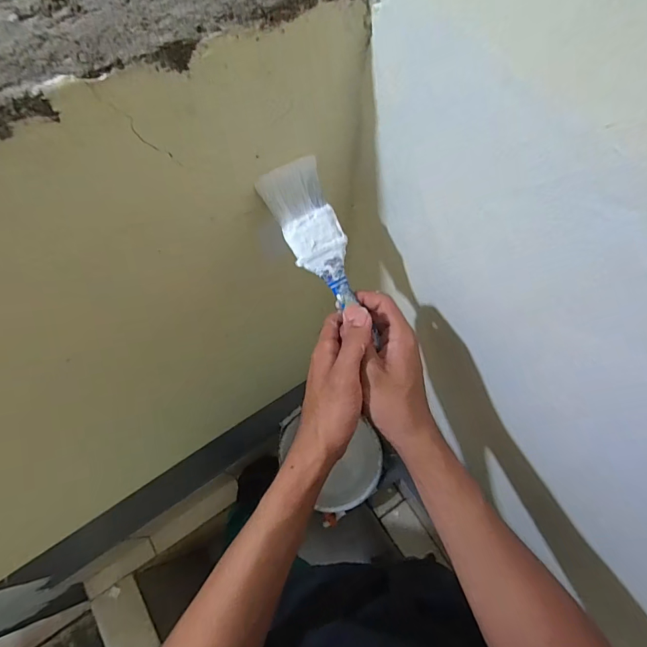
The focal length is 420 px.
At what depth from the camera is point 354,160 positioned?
41.2 centimetres

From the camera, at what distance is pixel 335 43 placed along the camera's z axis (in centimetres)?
29.5

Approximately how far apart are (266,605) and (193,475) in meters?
0.995

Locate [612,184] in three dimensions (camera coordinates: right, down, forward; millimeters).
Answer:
(140, -68, 205)

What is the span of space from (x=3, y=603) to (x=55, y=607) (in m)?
0.213

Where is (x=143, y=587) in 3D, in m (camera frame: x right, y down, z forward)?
(-0.539, 0.790, 1.260)

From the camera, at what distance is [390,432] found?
1.173 ft

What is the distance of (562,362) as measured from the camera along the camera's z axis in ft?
1.024

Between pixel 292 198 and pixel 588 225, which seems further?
pixel 292 198

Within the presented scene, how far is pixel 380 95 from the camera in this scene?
328 mm

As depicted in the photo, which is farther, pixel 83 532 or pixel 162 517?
pixel 162 517

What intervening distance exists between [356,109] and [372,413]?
261 millimetres

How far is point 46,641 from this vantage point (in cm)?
191.8

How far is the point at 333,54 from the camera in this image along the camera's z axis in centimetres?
30.3

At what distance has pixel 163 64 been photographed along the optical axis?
0.243 m

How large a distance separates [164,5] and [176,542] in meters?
1.401

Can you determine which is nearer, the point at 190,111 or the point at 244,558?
the point at 190,111

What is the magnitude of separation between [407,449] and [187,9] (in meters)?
0.351

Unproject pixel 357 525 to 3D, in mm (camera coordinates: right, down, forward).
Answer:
(119, 716, 1506)

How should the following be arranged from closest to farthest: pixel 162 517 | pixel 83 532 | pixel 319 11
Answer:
pixel 319 11, pixel 83 532, pixel 162 517

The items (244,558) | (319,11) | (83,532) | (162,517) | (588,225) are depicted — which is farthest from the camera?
(162,517)

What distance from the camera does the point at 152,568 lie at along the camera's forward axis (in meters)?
1.274
